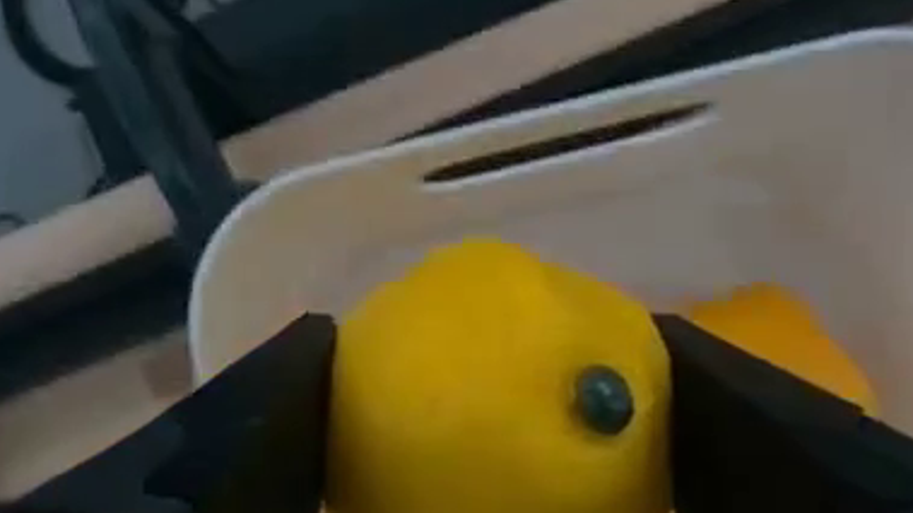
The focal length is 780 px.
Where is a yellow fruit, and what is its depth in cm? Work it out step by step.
Location: (497, 504)
Edges: (332, 428), (666, 446)
Size in the image = √((666 - 332)² + (446 - 428)²) = 334 px
Actual size ≈ 3.8 cm
Depth = focal length × actual size / size in the image = 780 × 3.8 / 334 = 8.9 cm
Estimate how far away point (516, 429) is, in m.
0.082
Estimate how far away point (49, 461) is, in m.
0.202
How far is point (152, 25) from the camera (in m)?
0.183
